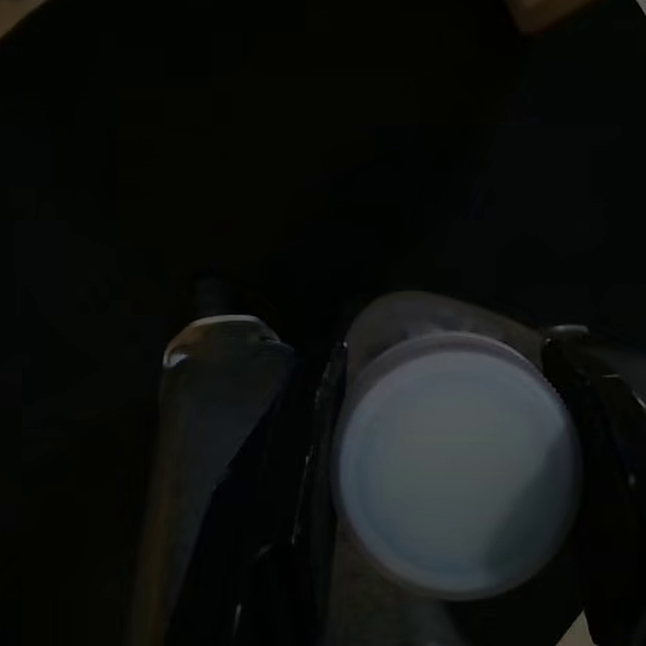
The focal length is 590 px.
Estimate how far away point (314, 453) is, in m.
0.08
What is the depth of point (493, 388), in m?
0.08
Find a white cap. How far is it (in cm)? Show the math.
Pixel: (457, 463)
Edge pixels: (458, 333), (458, 599)
Apparent size = 599 - 333 = 266 px
Real size ≈ 3.7 cm
Depth = focal length × real size / apparent size = 590 × 3.7 / 266 = 8.2 cm
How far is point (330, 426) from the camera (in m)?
0.09
